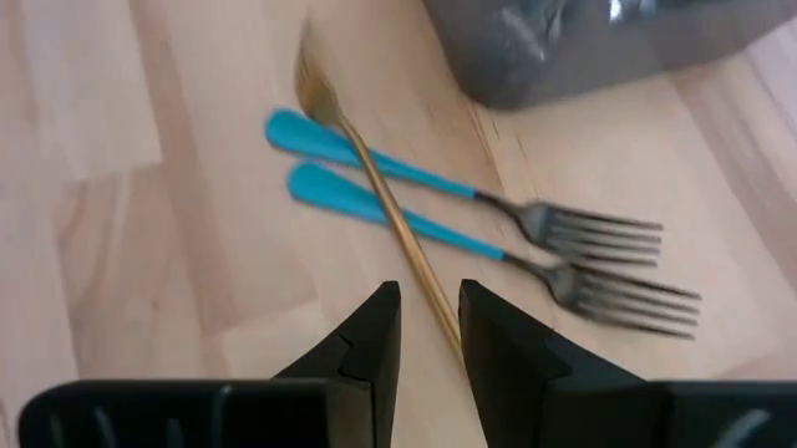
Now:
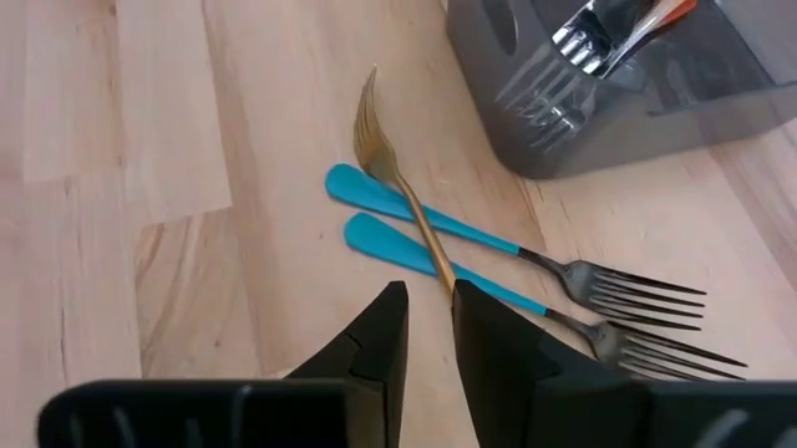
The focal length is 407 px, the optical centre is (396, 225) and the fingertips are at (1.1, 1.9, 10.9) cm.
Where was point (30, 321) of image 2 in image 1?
out of view
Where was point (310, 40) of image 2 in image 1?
out of view
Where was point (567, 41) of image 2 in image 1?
out of view
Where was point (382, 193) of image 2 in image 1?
[327, 138]
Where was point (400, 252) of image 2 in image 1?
[347, 201]
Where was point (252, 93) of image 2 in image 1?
[178, 33]
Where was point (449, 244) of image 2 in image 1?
[400, 191]
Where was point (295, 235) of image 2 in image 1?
[234, 188]
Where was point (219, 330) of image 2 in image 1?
[156, 290]
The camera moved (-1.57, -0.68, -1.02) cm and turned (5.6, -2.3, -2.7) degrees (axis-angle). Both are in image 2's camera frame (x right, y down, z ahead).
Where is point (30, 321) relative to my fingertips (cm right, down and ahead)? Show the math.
Match in image 1: out of view, so can't triangulate
Estimated depth: about 16.9 cm
Right of the camera: about -15.4 cm
Down from the camera: about 4.1 cm
Offset = (right, down, depth) - fingertips = (-15.4, 4.1, 16.9) - (1.1, 1.9, 10.9) = (-16.5, 2.2, 6.0) cm
Between the fingers? no
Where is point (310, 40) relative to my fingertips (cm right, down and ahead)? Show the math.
Match in image 1: out of view, so can't triangulate
Estimated depth: about 23.0 cm
Right of the camera = (x - centre x) * depth / focal length = (310 - 396) * 23.0 / 407 = -4.9 cm
Down from the camera = (y - centre y) * depth / focal length = (40 - 225) * 23.0 / 407 = -10.5 cm
Offset = (right, down, depth) - fingertips = (-4.9, -10.5, 23.0) - (1.1, 1.9, 10.9) = (-6.0, -12.4, 12.1) cm
Between the fingers? no
